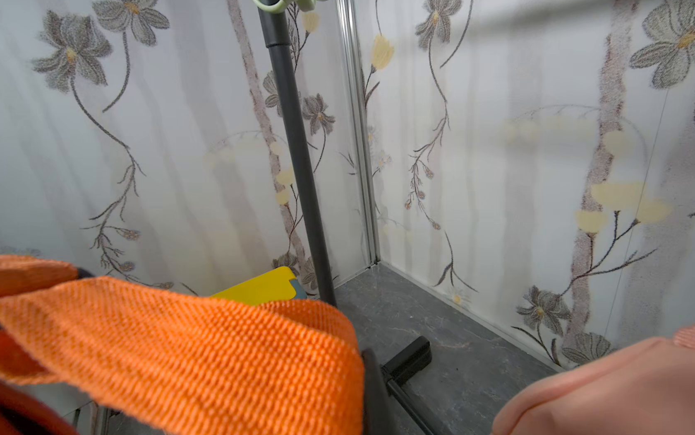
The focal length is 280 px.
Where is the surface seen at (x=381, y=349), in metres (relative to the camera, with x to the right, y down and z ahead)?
(0.076, 0.272, 0.627)

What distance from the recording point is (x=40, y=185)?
50.4 cm

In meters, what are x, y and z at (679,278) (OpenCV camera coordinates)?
(0.466, 0.080, 0.383)

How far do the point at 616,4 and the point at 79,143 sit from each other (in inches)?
34.03

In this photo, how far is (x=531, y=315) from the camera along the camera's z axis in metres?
0.582

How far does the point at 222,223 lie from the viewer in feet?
2.241

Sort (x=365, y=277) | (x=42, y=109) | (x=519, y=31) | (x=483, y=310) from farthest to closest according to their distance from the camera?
(x=365, y=277), (x=483, y=310), (x=42, y=109), (x=519, y=31)

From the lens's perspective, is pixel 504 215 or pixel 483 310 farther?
pixel 483 310

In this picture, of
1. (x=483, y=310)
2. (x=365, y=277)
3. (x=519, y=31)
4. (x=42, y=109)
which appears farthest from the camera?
(x=365, y=277)

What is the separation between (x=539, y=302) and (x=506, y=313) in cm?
8.5

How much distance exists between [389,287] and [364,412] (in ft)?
2.512

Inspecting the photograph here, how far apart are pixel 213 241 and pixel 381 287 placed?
0.464 meters

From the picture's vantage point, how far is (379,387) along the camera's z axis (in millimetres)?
79

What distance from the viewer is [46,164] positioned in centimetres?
50.0

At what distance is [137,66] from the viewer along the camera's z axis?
530 mm

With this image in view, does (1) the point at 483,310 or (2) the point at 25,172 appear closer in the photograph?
(2) the point at 25,172

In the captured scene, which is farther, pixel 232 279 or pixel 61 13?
pixel 232 279

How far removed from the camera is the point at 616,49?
14.31 inches

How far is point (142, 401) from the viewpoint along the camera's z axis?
6.5 cm

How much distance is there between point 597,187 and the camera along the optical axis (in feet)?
1.402

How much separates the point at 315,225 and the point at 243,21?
51.0 cm

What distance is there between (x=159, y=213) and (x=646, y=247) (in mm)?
870

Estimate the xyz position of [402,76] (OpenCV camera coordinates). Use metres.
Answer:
(0.133, -0.316, 0.660)
